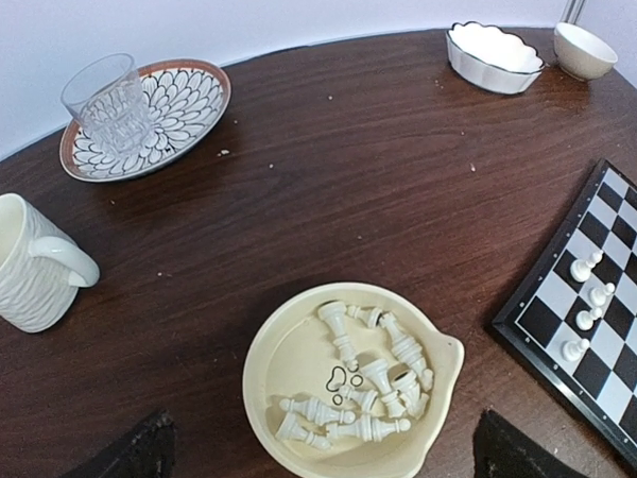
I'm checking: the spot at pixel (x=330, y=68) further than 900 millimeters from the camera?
No.
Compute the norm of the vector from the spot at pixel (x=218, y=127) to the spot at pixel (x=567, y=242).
Around 372 millimeters.
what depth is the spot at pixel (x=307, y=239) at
Around 294 millimeters.
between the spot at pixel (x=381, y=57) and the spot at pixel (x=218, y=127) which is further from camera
The spot at pixel (x=381, y=57).
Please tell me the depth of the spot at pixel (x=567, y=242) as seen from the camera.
Around 267 millimeters.
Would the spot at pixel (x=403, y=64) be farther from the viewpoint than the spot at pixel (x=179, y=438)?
Yes.
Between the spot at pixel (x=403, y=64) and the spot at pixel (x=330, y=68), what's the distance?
Around 101 millimeters.
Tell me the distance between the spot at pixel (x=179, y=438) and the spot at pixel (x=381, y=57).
Around 488 millimeters.
